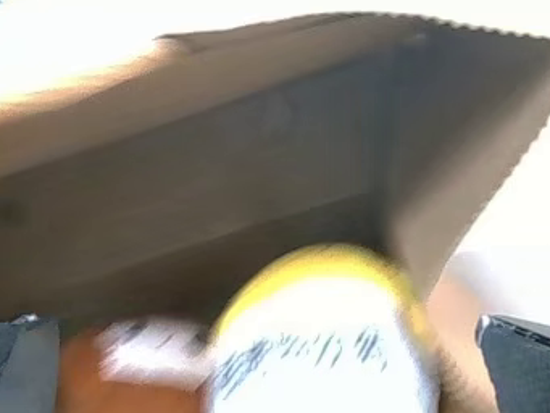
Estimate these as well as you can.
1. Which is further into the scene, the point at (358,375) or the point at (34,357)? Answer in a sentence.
Of the two, the point at (358,375) and the point at (34,357), the farther is the point at (358,375).
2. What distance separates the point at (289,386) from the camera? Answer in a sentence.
The camera's distance to the point at (289,386) comes out to 0.150m.
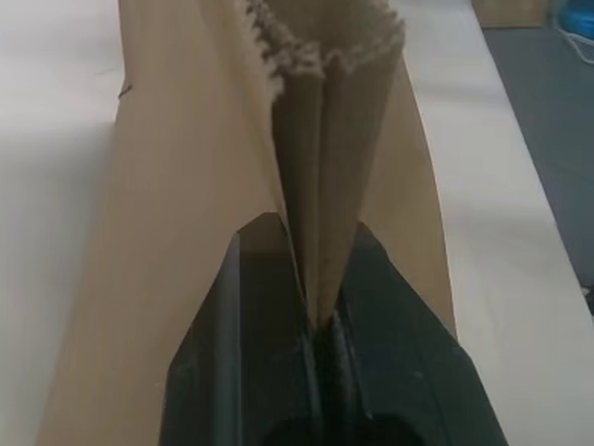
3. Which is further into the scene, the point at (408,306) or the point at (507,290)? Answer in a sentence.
Of the two, the point at (408,306) and the point at (507,290), the farther is the point at (507,290).
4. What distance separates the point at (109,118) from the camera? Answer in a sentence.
The camera's distance to the point at (109,118) comes out to 0.275m.
